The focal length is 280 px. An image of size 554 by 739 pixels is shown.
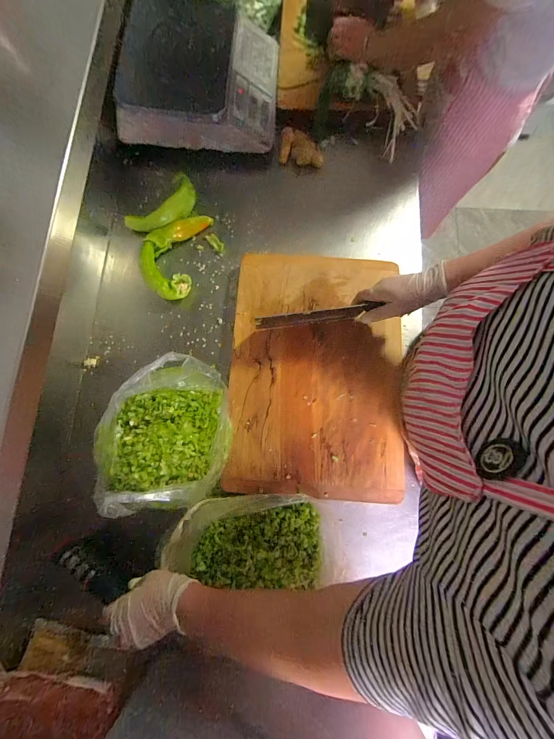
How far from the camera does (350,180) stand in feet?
2.670

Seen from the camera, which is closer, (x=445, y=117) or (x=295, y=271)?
(x=295, y=271)

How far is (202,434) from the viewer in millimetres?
503

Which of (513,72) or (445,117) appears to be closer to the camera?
(513,72)

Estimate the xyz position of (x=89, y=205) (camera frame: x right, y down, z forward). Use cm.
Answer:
(-42.7, -37.5, 64.9)

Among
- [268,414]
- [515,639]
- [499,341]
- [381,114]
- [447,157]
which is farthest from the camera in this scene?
[447,157]

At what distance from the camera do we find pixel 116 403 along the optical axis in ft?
1.610

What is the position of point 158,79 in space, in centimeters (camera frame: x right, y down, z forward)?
(-24.2, -59.1, 57.9)

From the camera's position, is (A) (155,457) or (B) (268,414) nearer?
(A) (155,457)

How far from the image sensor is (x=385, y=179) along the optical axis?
0.838 meters

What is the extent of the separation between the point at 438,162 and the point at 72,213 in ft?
3.141

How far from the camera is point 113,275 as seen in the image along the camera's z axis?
26.98 inches

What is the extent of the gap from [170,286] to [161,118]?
380mm

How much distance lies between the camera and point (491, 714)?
0.522 ft

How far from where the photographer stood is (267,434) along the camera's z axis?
0.555 m

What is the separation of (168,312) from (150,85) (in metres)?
0.461

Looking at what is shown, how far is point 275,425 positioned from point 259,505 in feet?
0.478

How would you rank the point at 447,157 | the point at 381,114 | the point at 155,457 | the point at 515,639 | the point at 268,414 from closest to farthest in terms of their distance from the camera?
the point at 515,639, the point at 155,457, the point at 268,414, the point at 381,114, the point at 447,157

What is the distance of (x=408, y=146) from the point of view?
2.395 feet

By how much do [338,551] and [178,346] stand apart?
20.16 inches

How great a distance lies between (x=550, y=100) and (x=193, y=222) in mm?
2120

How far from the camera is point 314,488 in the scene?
0.523 metres

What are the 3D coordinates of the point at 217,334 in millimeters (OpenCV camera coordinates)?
(-130, -76, 619)
